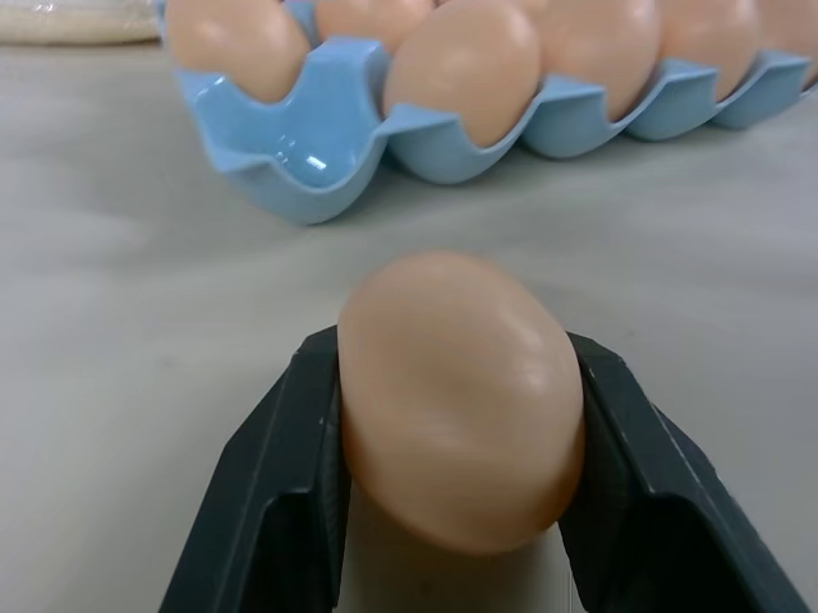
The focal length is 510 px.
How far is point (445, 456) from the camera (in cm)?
6.6
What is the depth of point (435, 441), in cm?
6.6
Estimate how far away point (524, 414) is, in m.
0.067
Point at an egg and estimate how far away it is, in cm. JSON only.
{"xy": [464, 427], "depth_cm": 6.6}
